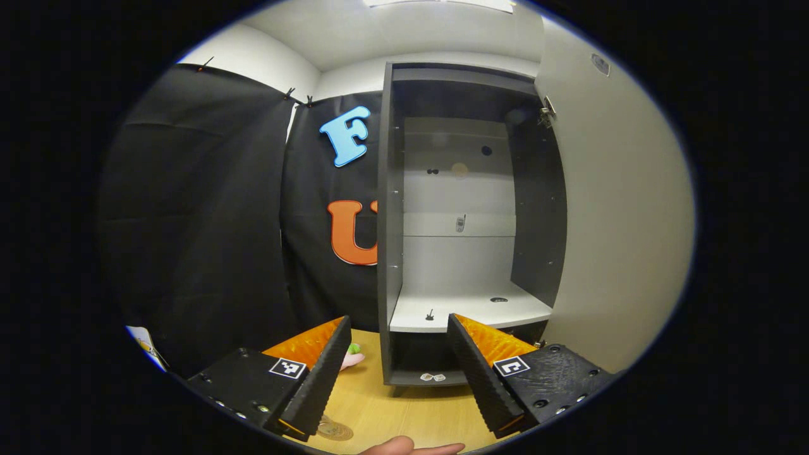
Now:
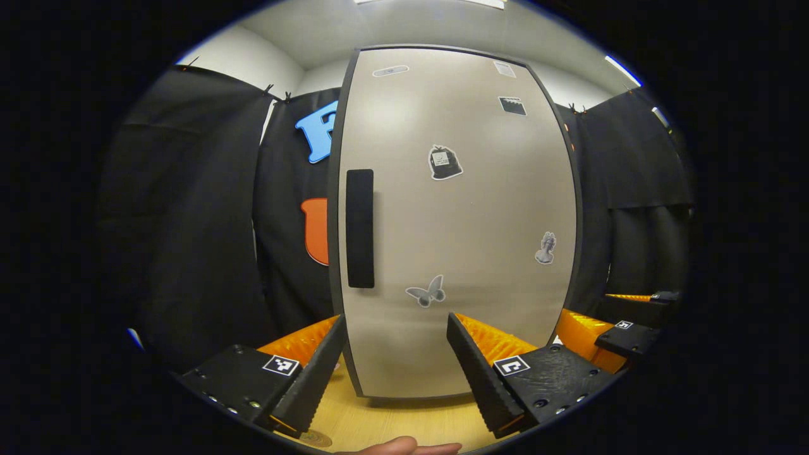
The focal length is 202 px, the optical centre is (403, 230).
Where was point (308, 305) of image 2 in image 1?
[333, 302]
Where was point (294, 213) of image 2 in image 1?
[321, 214]
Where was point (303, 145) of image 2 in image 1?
[328, 148]
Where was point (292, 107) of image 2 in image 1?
[314, 111]
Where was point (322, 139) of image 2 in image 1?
[346, 143]
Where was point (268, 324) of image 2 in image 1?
[291, 320]
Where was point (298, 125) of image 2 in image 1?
[322, 129]
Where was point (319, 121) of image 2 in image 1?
[343, 125]
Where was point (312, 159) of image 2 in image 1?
[338, 163]
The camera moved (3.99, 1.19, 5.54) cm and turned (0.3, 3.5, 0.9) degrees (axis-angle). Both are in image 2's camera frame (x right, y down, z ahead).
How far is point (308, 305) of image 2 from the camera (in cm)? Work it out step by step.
Match in image 1: (333, 302)
Lens distortion: too large to triangulate
Estimated depth ≈ 70.2 cm
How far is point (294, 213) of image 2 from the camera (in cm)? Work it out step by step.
Match in image 1: (321, 214)
Lens distortion: too large to triangulate
Estimated depth ≈ 70.8 cm
